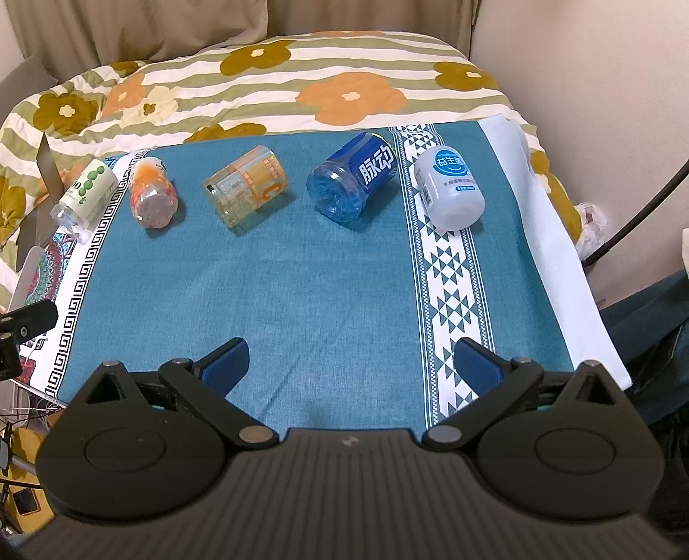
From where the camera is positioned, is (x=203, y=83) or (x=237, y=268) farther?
(x=203, y=83)

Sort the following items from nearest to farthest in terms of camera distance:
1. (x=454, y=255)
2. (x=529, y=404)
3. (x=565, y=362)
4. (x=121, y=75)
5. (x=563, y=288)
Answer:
1. (x=529, y=404)
2. (x=565, y=362)
3. (x=563, y=288)
4. (x=454, y=255)
5. (x=121, y=75)

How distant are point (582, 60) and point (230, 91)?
1036 mm

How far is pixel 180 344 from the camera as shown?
276mm

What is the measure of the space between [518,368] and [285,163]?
378mm

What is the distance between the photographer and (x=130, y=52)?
3.488 feet

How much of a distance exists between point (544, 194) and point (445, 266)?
0.135 meters

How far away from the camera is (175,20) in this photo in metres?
0.970

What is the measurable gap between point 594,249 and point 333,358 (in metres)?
0.723

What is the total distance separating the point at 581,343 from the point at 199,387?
0.905ft

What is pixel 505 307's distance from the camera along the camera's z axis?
28.9cm

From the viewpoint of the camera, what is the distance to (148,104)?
2.864ft

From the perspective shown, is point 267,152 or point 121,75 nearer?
point 267,152

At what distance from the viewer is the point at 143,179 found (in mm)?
313

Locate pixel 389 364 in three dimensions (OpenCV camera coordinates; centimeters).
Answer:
(3.5, 8.6, 26.7)

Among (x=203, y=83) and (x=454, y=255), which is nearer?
(x=454, y=255)

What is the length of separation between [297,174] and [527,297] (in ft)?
0.980

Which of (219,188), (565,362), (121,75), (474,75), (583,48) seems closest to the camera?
(565,362)

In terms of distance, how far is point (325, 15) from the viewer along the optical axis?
1114 mm

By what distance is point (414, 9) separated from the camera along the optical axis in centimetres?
109.0

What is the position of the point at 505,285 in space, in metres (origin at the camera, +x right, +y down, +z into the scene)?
(0.159, 0.022, 0.301)

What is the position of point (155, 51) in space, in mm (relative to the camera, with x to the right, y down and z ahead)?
(-990, -1082, 1143)

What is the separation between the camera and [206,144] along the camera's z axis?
0.428m
